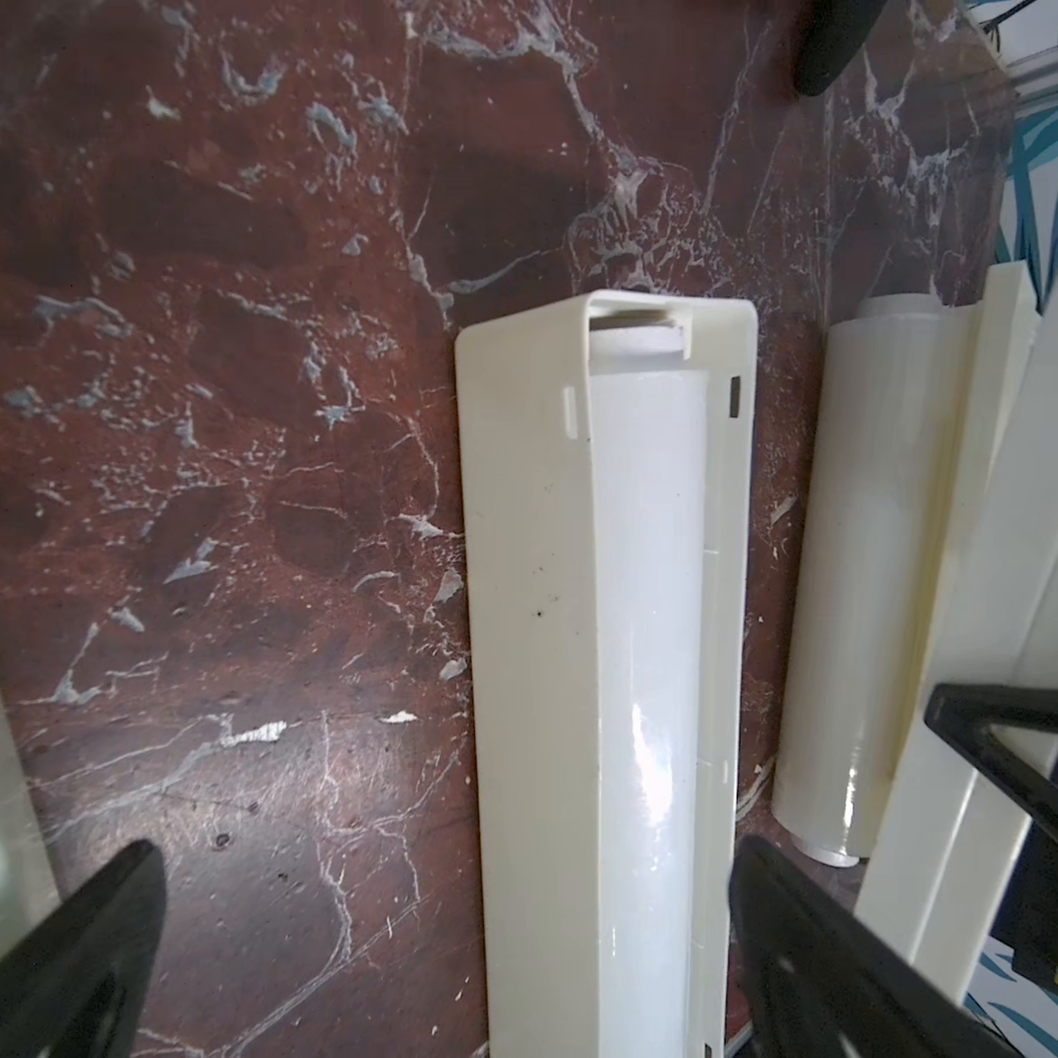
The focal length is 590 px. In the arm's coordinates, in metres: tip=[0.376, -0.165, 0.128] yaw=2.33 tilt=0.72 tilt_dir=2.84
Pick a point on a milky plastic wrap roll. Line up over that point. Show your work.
Milky plastic wrap roll: pixel (896, 365)
Where the gripper would land: (228, 664)
Gap right in the image ≈ 0.358 m
Gap up in the image ≈ 0.100 m
Image right, in the arm's axes = (cos(yaw), sin(yaw)) = (cos(2.33), sin(2.33)) = (-0.688, 0.725)
Image up, in the arm's axes = (-sin(yaw), cos(yaw)) = (-0.725, -0.688)
Move = gap right × image right + gap up × image up = 0.358 × (-0.688, 0.725) + 0.100 × (-0.725, -0.688) = (-0.319, 0.191) m
Target = tip + move = (0.376, -0.165) + (-0.319, 0.191) = (0.057, 0.026) m
Distance to move = √((-0.319)² + 0.191²) = 0.372 m
Lined up already (within 0.02 m)? 0.372 ≥ 0.02, so no
